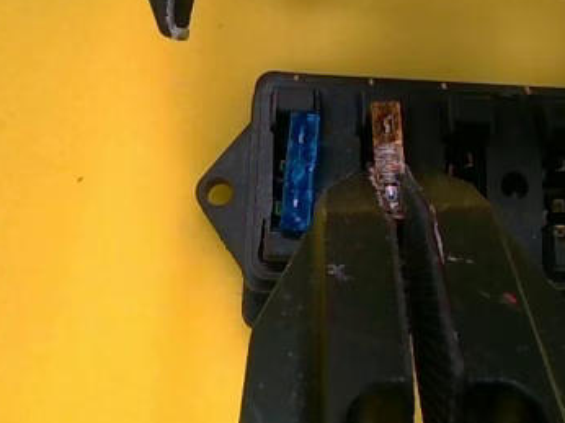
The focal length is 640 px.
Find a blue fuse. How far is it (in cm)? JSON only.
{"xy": [296, 170], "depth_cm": 11.8}
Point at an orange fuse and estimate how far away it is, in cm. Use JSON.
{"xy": [386, 151], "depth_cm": 10.4}
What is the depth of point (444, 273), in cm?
6.8
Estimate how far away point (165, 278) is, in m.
0.128
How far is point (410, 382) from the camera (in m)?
0.059
